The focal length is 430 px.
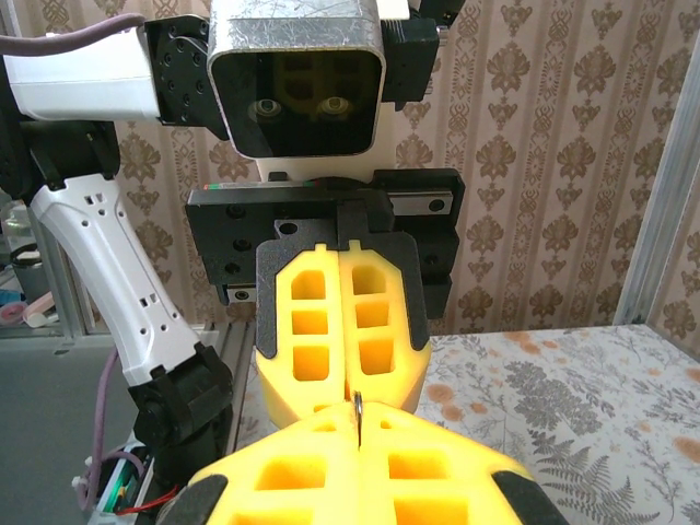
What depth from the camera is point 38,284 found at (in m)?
0.74

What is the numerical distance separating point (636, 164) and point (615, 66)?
0.566 ft

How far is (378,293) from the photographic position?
13.0 centimetres

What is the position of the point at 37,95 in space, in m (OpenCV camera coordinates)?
(-0.241, -0.127, 0.322)

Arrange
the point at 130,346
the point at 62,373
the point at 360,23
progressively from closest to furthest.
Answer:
the point at 360,23 < the point at 130,346 < the point at 62,373

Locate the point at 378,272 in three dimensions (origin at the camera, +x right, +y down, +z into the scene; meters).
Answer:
(0.008, 0.003, 0.134)

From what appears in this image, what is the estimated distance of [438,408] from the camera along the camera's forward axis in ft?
1.87

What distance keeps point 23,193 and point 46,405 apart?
350mm

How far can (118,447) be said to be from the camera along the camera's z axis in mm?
499

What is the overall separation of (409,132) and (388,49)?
1.917ft

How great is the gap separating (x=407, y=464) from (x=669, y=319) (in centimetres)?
90.7

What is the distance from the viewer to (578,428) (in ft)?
1.77

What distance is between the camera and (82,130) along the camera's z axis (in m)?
0.36

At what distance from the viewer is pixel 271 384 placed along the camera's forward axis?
11.6 centimetres

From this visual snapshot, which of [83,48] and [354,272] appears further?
[83,48]

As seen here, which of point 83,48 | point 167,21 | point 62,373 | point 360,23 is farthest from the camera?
point 62,373

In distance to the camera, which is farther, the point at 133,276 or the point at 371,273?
the point at 133,276

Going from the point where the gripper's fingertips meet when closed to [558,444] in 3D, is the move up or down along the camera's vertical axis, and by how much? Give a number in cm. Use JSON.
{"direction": "down", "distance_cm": 18.6}

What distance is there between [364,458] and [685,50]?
34.10 inches

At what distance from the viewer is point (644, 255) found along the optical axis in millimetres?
785

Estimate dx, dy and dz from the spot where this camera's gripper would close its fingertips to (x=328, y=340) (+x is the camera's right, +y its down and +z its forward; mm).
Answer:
(-8, -13, 28)

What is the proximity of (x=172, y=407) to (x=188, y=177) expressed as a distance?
389mm

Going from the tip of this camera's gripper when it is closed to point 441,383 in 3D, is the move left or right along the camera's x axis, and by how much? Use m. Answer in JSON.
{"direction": "right", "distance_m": 0.126}

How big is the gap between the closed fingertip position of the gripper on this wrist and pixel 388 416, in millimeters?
13

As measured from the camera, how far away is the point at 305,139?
0.12m

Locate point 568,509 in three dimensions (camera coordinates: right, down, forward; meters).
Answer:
(0.222, 0.255, 0.436)

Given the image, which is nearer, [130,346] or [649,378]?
[130,346]
